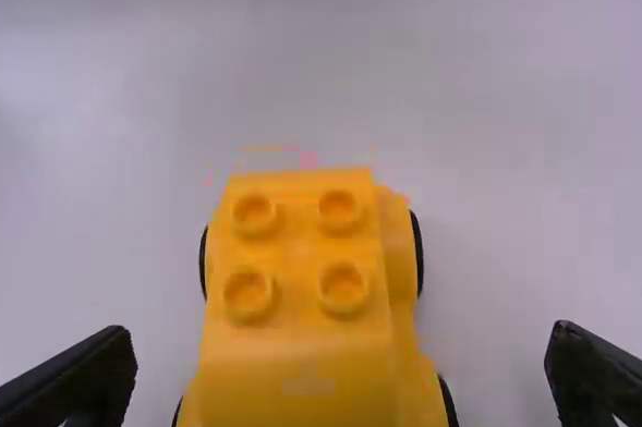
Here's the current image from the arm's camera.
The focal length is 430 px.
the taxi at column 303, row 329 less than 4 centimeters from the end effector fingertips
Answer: Yes.
